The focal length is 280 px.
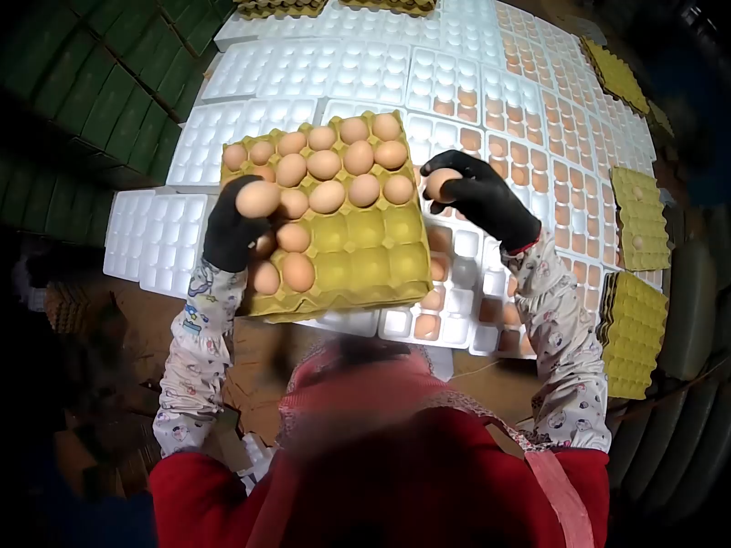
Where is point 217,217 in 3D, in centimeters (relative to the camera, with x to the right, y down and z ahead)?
(-15.8, -6.0, 26.7)

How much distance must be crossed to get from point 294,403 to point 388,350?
0.255 metres

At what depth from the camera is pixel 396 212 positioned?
1.248 ft

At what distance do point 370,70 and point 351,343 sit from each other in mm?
644

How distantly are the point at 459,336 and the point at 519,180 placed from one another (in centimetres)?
38.6

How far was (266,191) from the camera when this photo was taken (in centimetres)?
27.1

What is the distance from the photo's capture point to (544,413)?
9.78 inches

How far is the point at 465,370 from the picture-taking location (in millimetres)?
1360

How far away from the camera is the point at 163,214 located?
1.789ft

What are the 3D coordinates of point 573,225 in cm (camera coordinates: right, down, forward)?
(50.0, -11.2, 53.2)

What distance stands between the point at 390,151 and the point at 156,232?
1.895 ft

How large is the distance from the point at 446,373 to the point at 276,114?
2.202ft

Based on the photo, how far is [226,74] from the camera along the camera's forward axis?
0.570m

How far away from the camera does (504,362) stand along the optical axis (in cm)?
139.2

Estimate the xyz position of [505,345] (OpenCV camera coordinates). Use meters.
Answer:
(0.304, 0.156, 0.543)

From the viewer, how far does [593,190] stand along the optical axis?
0.551 m

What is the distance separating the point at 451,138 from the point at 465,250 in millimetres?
254

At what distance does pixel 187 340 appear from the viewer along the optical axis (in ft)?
0.863
